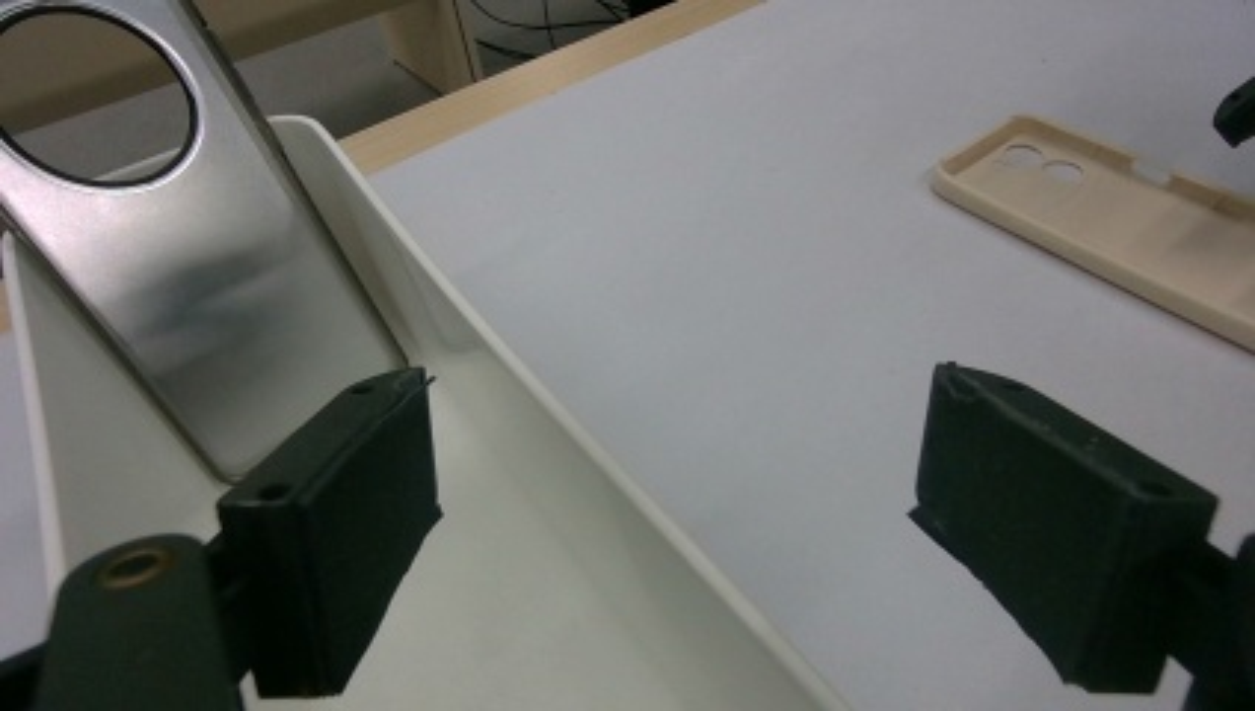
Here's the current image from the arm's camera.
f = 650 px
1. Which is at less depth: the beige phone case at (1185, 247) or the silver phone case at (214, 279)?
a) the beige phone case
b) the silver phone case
b
